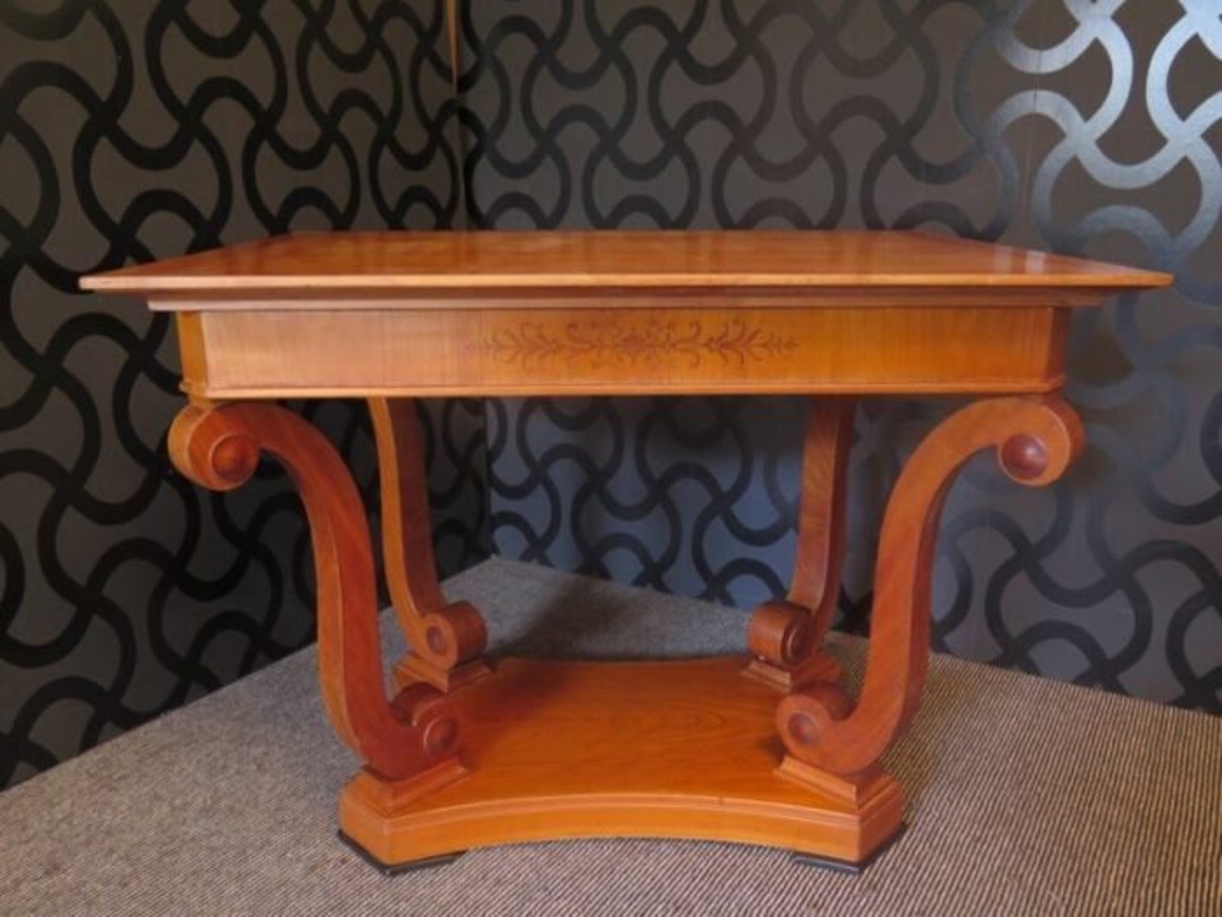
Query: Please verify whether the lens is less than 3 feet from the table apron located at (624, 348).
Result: No
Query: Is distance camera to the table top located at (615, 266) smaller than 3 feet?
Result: No
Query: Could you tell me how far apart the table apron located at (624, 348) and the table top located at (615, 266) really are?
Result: 0.3 feet
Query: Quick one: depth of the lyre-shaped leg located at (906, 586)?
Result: 6.6 feet
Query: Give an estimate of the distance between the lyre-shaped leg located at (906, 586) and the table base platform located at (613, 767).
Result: 1.6 feet
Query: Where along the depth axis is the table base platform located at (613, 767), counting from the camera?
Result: 7.2 feet
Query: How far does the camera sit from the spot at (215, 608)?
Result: 8.4 feet
